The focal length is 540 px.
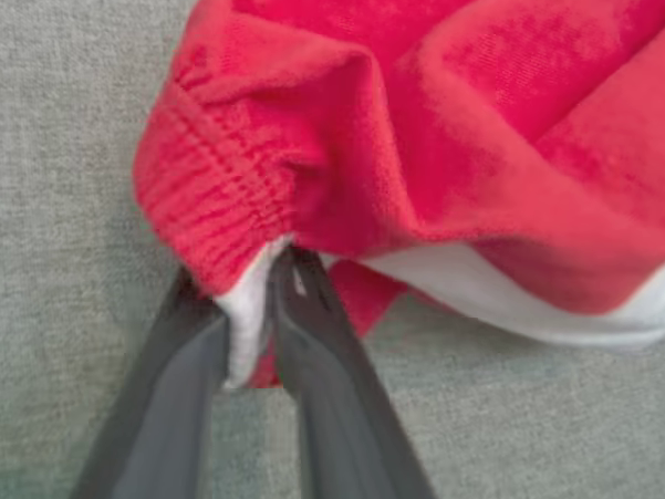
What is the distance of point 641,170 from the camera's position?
10.0 centimetres

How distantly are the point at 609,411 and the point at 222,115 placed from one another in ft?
0.444

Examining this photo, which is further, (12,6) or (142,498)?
(12,6)

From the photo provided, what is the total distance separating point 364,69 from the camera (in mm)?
85

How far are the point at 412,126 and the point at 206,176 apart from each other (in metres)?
0.035

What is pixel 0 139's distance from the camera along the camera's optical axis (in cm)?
9.7

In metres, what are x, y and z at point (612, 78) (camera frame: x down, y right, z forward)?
(-0.033, 0.052, 0.109)

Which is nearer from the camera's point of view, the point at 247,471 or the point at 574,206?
the point at 574,206

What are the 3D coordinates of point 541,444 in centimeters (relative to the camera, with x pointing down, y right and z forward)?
(4.8, 5.1, 14.8)

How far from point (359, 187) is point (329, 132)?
0.010 meters

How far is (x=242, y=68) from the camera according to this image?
86mm

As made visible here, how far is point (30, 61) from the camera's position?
0.104 metres

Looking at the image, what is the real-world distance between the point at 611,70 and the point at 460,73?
1.56 inches

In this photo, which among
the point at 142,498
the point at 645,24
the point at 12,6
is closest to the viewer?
the point at 142,498

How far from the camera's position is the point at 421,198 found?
9.0 cm

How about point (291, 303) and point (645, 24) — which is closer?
point (291, 303)

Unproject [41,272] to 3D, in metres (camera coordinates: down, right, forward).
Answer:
(0.005, -0.055, 0.096)

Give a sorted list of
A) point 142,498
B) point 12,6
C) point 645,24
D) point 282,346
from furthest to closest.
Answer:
point 645,24, point 12,6, point 282,346, point 142,498

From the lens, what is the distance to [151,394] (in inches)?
2.56

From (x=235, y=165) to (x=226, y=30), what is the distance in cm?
2.4

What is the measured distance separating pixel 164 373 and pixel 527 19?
0.305ft

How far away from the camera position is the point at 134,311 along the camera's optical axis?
10.3 cm

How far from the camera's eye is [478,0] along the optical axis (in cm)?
10.7
